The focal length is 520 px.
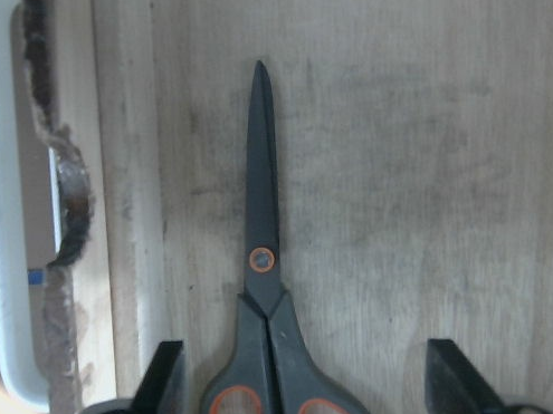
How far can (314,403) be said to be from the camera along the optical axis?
8.39 inches

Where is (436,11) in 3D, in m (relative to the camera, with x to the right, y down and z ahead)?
(0.063, -0.077, 0.210)

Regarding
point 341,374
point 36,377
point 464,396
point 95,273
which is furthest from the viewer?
point 341,374

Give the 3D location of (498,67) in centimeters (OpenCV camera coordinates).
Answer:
(8.8, -5.5, 21.0)

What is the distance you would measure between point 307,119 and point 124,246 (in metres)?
0.089

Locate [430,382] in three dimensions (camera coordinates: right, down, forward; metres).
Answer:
(0.036, 0.041, 0.120)

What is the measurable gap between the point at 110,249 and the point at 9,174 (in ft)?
0.165

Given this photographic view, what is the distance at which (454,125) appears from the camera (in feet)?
0.697

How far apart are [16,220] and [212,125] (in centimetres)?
8.5

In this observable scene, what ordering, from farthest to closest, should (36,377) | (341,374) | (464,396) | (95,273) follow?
(341,374), (36,377), (95,273), (464,396)

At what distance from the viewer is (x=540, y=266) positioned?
214 mm

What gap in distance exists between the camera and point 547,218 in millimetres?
212

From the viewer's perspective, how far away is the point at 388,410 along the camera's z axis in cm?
22.1

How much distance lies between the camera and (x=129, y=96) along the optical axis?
191mm

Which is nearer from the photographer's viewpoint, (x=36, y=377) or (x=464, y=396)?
(x=464, y=396)

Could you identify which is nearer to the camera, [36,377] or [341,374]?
[36,377]

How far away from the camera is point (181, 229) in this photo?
222 millimetres

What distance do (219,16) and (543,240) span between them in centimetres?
16.0

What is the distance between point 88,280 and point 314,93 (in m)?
0.114

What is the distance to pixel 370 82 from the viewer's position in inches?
8.41

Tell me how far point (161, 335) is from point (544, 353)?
6.30 inches

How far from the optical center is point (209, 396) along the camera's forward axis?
0.128 m
